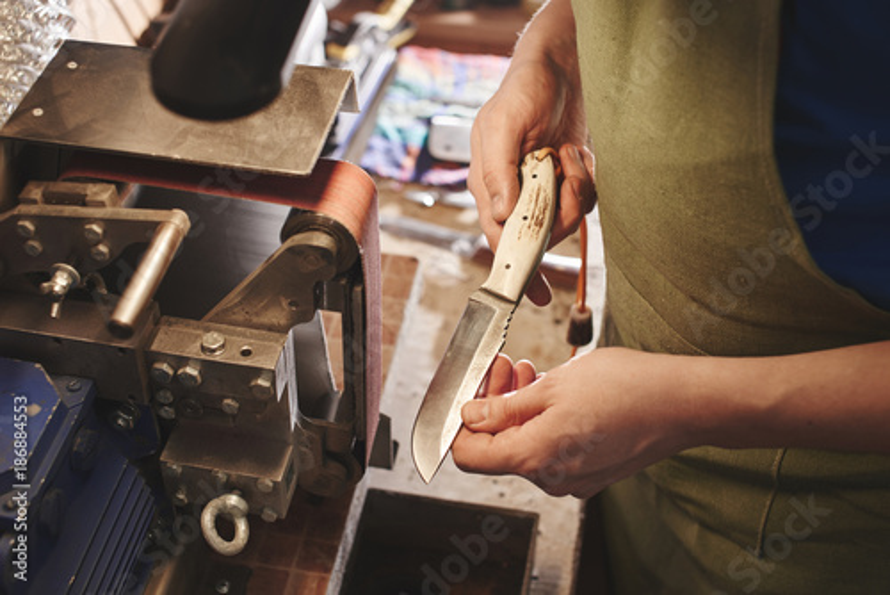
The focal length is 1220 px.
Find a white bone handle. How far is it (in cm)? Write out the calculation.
Location: (525, 227)
Endpoints: (506, 298), (550, 150)
Apparent size = sqrt((550 - 506)**2 + (298 - 150)**2) = 154 px
Physical size ~ 10.8 cm
Depth = focal length * physical size / apparent size = 1220 * 10.8 / 154 = 85.6 cm
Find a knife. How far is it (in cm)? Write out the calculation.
Location: (486, 314)
Endpoints: (419, 471), (554, 154)
Apparent size = sqrt((554 - 419)**2 + (471 - 154)**2) = 345 px
Physical size ~ 23.5 cm
Depth = focal length * physical size / apparent size = 1220 * 23.5 / 345 = 83.1 cm
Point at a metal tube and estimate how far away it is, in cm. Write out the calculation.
Location: (146, 278)
Endpoints: (116, 335), (175, 223)
Apparent size = sqrt((175 - 116)**2 + (335 - 223)**2) = 127 px
Physical size ~ 7.4 cm
Depth = focal length * physical size / apparent size = 1220 * 7.4 / 127 = 71.1 cm
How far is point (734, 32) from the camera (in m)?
0.700
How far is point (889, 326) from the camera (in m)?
0.749
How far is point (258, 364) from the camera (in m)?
0.783
